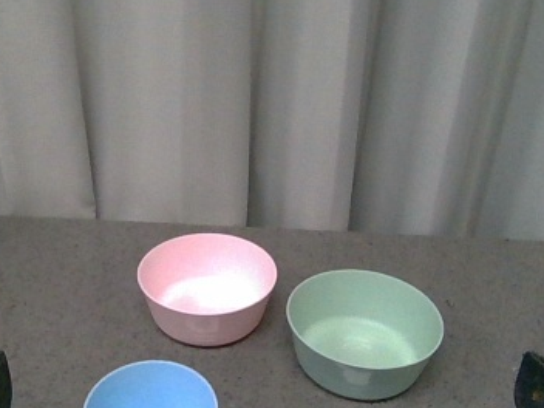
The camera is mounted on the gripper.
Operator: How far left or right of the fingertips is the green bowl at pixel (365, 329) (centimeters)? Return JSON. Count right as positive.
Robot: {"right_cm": 13.2}
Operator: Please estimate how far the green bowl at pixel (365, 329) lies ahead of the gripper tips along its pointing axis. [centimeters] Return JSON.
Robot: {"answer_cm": 33.7}
